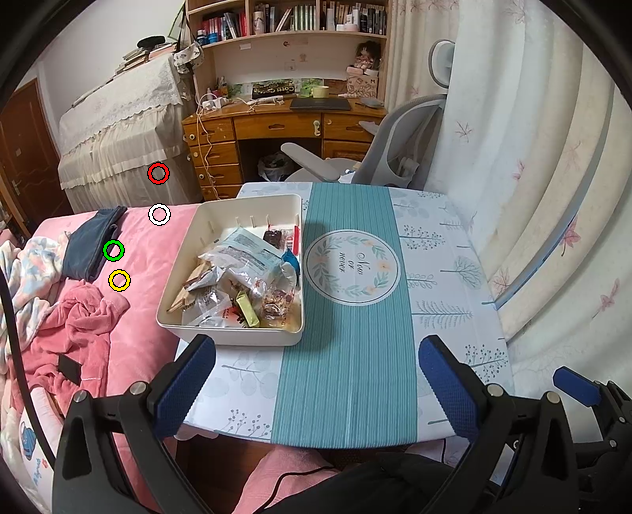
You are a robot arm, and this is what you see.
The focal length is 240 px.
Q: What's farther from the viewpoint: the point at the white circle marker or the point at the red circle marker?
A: The farther one is the point at the red circle marker.
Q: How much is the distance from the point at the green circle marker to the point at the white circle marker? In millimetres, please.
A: They're about 246 millimetres apart.
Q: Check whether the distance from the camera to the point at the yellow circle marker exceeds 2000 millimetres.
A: No.
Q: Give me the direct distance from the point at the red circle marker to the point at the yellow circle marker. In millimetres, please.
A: Somewhere around 961 millimetres.
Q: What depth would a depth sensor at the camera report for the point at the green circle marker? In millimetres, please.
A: The camera is 723 millimetres from the point at the green circle marker.
